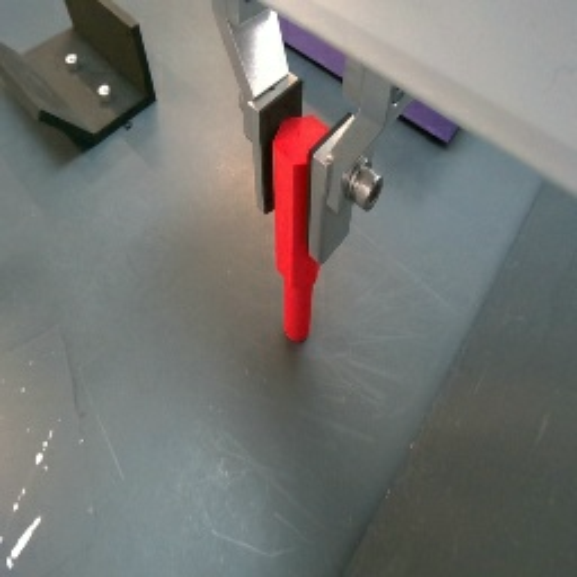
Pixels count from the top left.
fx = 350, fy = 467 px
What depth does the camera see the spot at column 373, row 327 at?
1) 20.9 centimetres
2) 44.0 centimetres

1

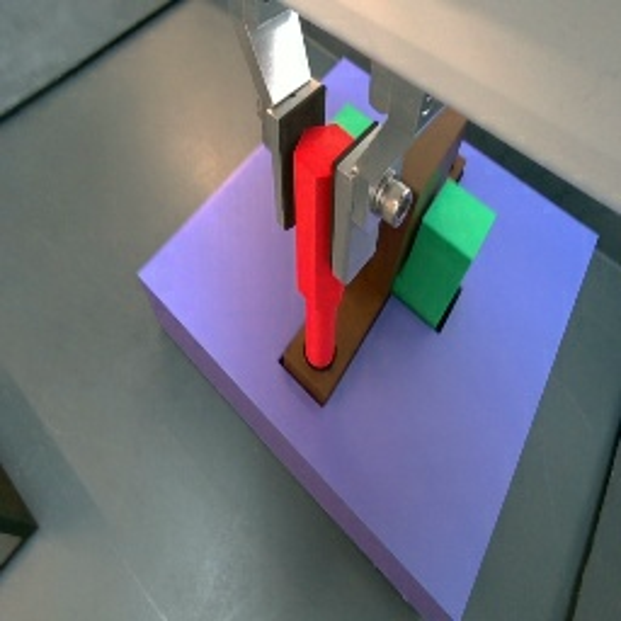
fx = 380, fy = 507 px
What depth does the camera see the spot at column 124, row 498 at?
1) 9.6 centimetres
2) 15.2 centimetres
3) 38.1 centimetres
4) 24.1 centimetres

4

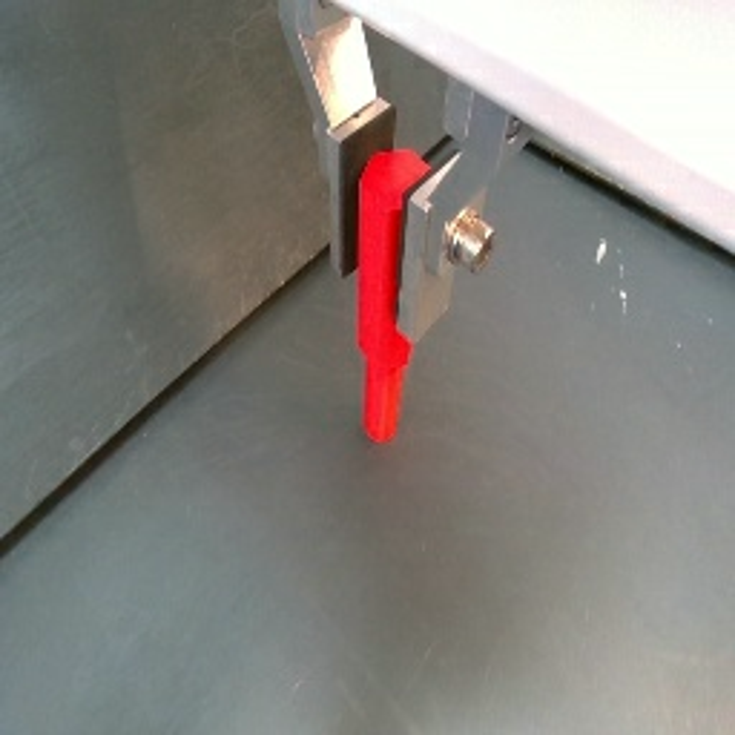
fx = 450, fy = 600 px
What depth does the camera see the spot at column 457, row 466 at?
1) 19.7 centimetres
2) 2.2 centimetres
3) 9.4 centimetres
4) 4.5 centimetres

1

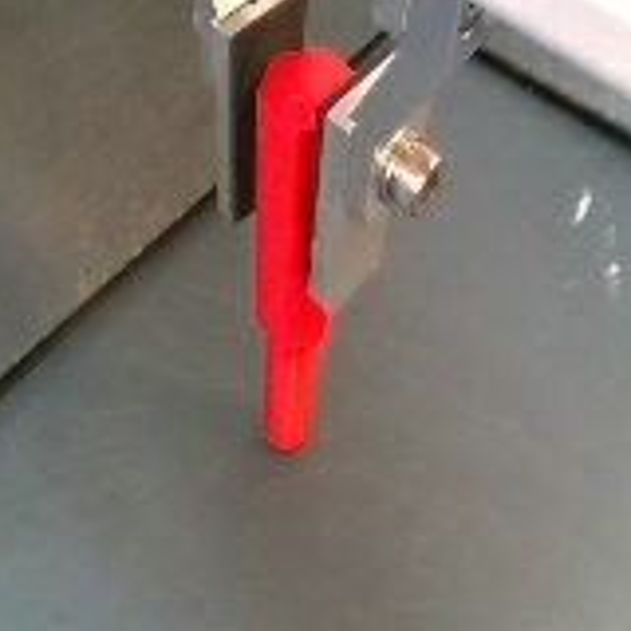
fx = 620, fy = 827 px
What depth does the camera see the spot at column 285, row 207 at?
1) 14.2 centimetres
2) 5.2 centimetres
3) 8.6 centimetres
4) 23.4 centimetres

1

